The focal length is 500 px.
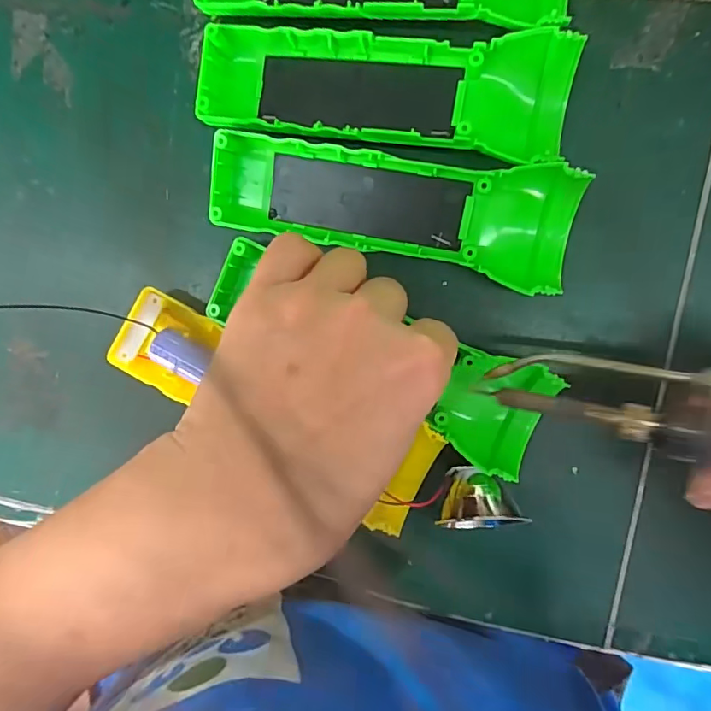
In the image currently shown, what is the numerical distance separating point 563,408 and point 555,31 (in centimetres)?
14.9

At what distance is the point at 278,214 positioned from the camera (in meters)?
0.24

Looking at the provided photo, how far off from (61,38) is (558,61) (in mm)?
239

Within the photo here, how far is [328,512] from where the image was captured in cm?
14.3

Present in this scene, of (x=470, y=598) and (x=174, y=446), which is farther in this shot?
(x=470, y=598)

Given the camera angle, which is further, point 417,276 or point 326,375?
point 417,276

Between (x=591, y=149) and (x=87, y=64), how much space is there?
0.25 metres

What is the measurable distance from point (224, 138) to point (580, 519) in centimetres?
24.2

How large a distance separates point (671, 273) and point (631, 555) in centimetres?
13.5

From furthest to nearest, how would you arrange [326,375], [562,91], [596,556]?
[596,556], [562,91], [326,375]

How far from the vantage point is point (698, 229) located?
0.22 m

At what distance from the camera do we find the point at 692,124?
0.22m

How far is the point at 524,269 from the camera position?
224 mm

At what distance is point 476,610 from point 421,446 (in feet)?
0.30

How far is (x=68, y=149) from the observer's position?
0.26 metres

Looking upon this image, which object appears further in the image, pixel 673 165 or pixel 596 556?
pixel 596 556

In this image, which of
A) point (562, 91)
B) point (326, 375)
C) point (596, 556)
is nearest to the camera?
point (326, 375)

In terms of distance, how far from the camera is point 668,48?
0.707 ft

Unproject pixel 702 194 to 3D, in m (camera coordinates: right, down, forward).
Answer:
(0.152, -0.071, 0.220)

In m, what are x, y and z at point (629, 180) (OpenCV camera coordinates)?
(0.121, -0.077, 0.222)

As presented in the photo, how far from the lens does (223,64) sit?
232 millimetres

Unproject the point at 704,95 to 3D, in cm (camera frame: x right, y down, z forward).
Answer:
(15.0, -11.2, 21.6)

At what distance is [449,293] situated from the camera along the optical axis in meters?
0.24
